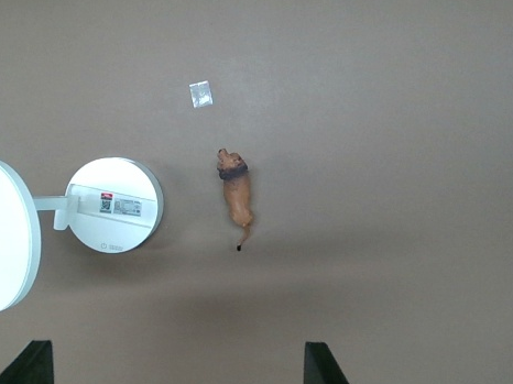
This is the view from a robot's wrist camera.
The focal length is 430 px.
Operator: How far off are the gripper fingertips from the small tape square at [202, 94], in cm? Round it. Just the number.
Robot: 41
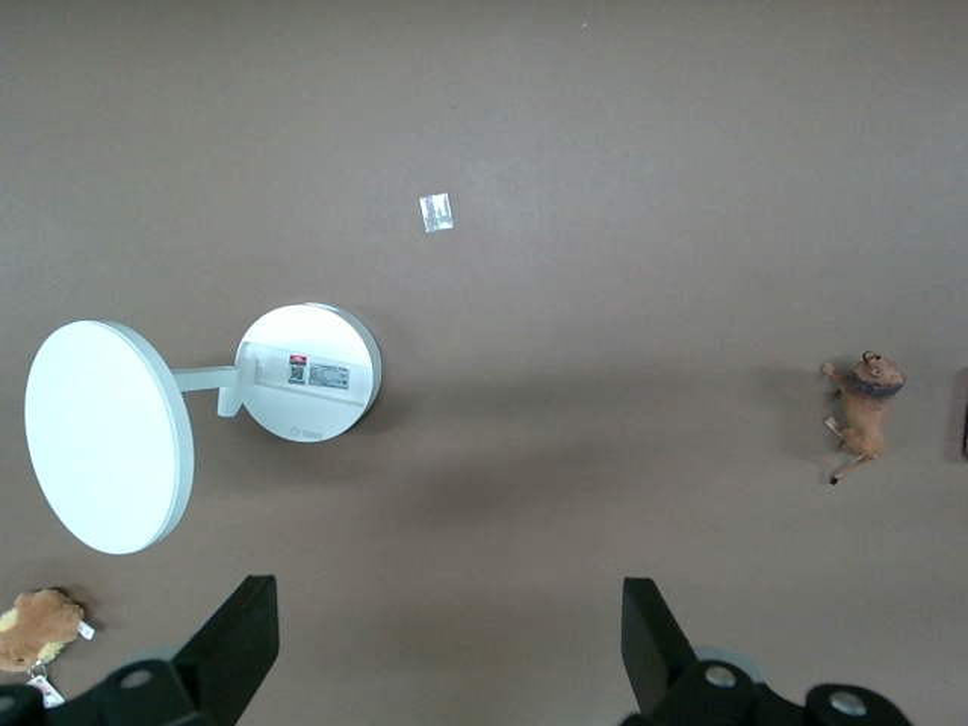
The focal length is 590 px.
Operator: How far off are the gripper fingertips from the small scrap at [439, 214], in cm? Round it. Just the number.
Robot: 39
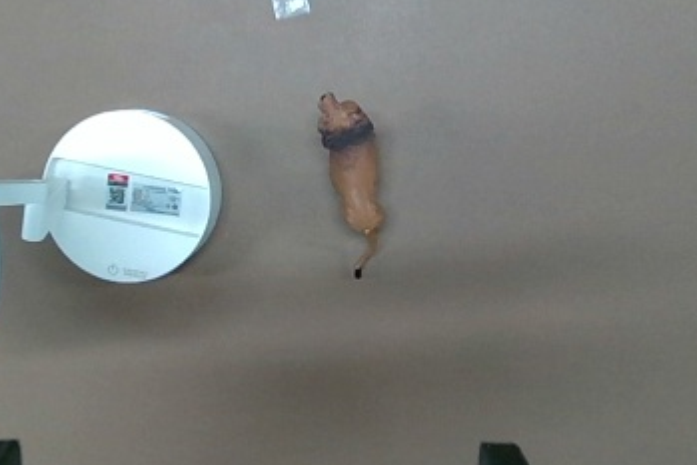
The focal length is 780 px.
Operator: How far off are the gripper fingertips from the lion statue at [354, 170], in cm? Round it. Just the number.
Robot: 33
